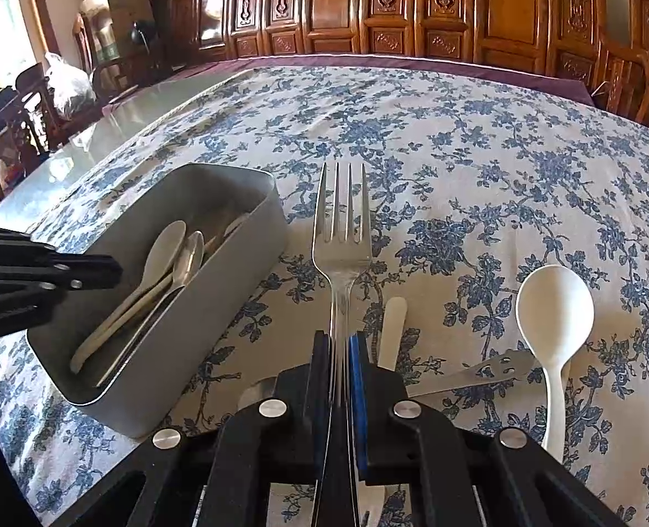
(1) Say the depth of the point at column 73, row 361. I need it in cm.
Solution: about 20.7 centimetres
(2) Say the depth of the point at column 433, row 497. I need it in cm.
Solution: about 5.1 centimetres
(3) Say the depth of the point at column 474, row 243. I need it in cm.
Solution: about 24.6 centimetres
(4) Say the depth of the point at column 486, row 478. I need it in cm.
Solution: about 6.3 centimetres
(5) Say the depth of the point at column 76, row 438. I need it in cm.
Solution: about 17.1 centimetres
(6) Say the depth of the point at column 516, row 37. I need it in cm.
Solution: about 84.3 centimetres
